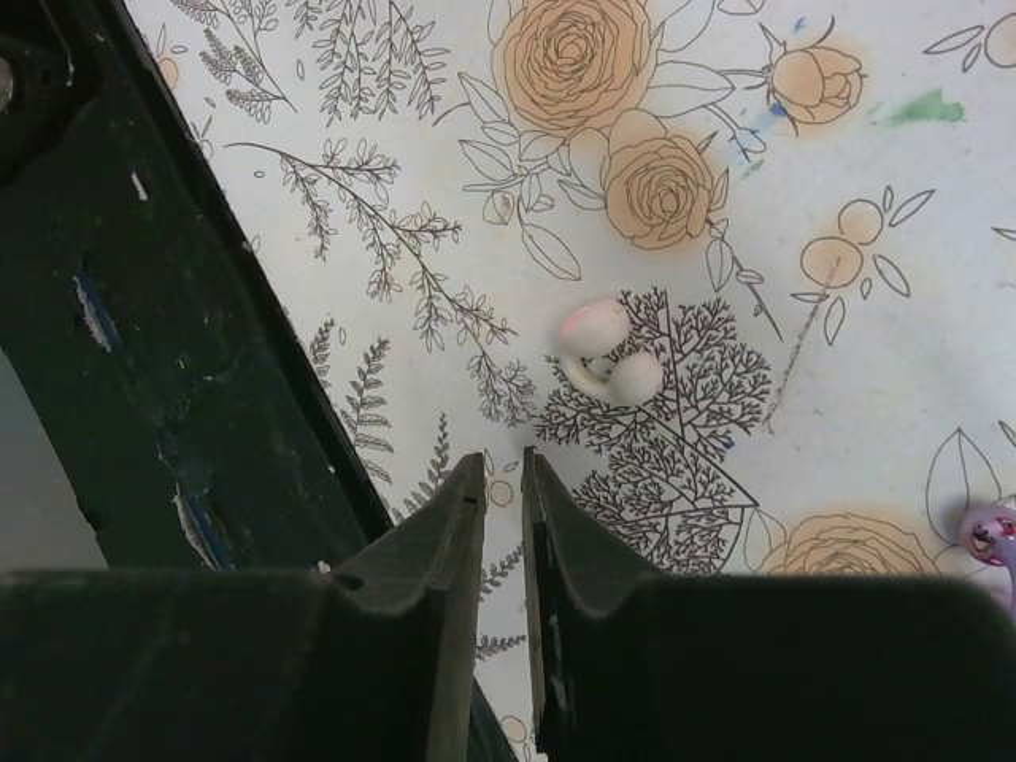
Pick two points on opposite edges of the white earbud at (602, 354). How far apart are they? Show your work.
Real span ≈ 2.8 cm
Endpoints: (576, 313), (636, 405)
Span in the image = √((636 - 576)² + (405 - 313)²) = 110 px
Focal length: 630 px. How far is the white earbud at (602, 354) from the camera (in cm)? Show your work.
Distance from the camera = focal length · real span / span in the image = 630 · 2.8 / 110 = 16.0 cm
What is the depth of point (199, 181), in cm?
20.7
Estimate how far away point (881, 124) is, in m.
0.132
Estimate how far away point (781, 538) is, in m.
0.151
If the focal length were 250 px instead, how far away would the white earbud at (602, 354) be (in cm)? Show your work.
Distance from the camera = focal length · real span / span in the image = 250 · 2.8 / 110 = 6.4 cm
